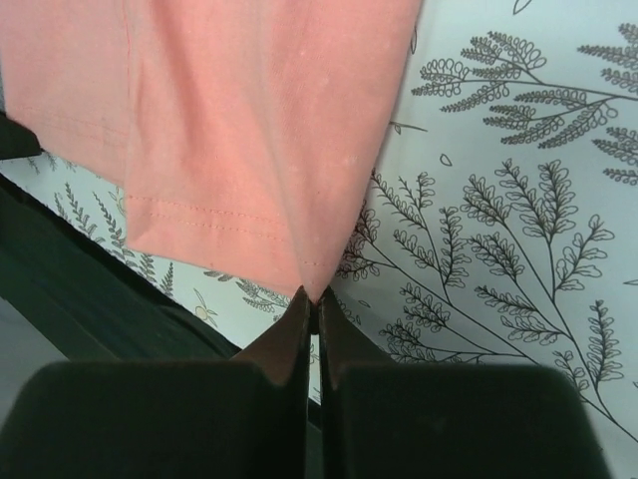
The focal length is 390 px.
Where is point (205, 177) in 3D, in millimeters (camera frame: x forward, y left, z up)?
(158, 46, 27)

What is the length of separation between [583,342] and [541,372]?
0.097 m

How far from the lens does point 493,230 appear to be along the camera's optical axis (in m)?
0.114

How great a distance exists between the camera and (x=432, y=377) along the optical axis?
33 mm

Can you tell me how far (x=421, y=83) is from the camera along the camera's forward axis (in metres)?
0.112

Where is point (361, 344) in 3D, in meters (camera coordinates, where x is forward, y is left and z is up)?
(0.089, -0.010, -0.023)

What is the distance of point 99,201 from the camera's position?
223mm

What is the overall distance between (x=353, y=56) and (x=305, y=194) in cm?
4.4

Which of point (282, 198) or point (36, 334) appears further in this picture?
point (36, 334)

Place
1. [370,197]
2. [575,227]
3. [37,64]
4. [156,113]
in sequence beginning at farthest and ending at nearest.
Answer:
1. [37,64]
2. [156,113]
3. [370,197]
4. [575,227]

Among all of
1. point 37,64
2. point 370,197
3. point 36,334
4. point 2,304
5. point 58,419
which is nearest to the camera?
point 58,419

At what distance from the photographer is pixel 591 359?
11.1 centimetres

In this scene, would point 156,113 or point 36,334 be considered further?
point 36,334

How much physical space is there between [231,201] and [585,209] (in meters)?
0.119

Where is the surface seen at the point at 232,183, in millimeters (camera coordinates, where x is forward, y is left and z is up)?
(155, 34, 24)

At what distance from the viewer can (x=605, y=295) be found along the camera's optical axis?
10.4cm

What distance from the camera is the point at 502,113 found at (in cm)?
10.4

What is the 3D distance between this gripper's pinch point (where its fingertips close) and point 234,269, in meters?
0.039

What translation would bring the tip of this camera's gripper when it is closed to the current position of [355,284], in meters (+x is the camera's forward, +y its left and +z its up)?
(-0.003, -0.015, 0.004)

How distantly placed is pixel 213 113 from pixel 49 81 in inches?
4.55

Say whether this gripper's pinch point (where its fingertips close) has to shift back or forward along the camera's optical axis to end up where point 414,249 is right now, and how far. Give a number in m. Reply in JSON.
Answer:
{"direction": "back", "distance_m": 0.020}

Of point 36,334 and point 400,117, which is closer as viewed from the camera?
point 400,117

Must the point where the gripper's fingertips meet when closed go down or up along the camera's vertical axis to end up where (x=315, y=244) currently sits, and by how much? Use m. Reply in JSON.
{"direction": "up", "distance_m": 0.019}

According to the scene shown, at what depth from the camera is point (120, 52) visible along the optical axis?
16.8 centimetres

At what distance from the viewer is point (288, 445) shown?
60mm

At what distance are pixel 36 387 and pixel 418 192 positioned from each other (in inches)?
4.30

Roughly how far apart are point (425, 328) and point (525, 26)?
94 mm
